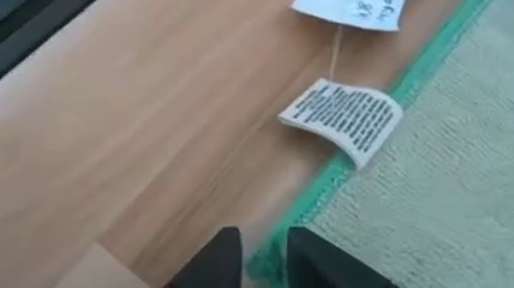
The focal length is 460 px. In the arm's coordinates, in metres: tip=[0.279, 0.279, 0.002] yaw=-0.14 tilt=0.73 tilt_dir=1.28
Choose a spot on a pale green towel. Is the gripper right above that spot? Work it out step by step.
Pale green towel: at (504, 206)
Spot straight below the gripper: (250, 253)
Gap right in the image ≈ 0.080 m
Gap up in the image ≈ 0.016 m
Image right, in the arm's axes = (cos(yaw), sin(yaw)) = (cos(-0.14), sin(-0.14)) = (0.990, -0.140)
Image up, in the arm's axes = (-sin(yaw), cos(yaw)) = (0.140, 0.990)
Move = gap right × image right + gap up × image up = 0.080 × (0.990, -0.140) + 0.016 × (0.140, 0.990) = (0.081, 0.005) m
Target = tip + move = (0.279, 0.279) + (0.081, 0.005) = (0.360, 0.284) m
Length of the move = √(0.081² + 0.005²) = 0.081 m
Lined up (within 0.02 m)? 0.081 ≥ 0.02, so no
